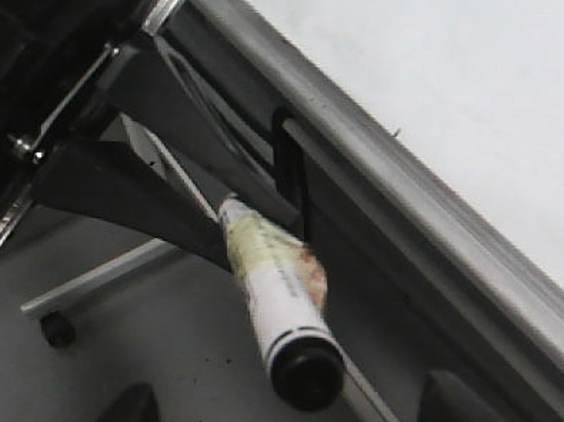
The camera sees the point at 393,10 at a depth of 31.7 cm.
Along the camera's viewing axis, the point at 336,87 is 34.3 cm out.
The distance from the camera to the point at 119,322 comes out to 131.2 cm.
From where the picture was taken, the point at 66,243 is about 143.5 cm away.
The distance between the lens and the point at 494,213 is 27.7 cm.
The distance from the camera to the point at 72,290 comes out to 130.8 cm.
